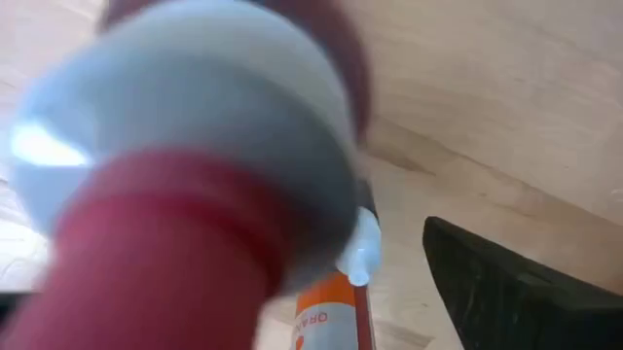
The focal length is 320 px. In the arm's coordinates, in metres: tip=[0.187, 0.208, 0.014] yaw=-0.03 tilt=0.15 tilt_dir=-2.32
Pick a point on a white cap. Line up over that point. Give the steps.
White cap: pixel (357, 263)
Spot straight below the gripper: (340, 227)
Error right in the picture ≈ 0.006 m
Error up in the picture ≈ 0.001 m
Picture right, in the arm's axes = (cos(yaw), sin(yaw)) = (cos(-0.03), sin(-0.03)) = (1.000, -0.030)
Picture up, in the arm's axes = (-sin(yaw), cos(yaw)) = (0.030, 1.000)
Move = error right * picture right + error up * picture up = 0.006 * (1.000, -0.030) + 0.001 * (0.030, 1.000) = (0.006, 0.001) m
Goal = tip + move = (0.187, 0.208) + (0.006, 0.001) = (0.193, 0.209) m
Distance to move = sqrt(0.006^2 + 0.001^2) = 0.006 m
Lined up already (within 0.02 m)? 0.006 < 0.02, so yes
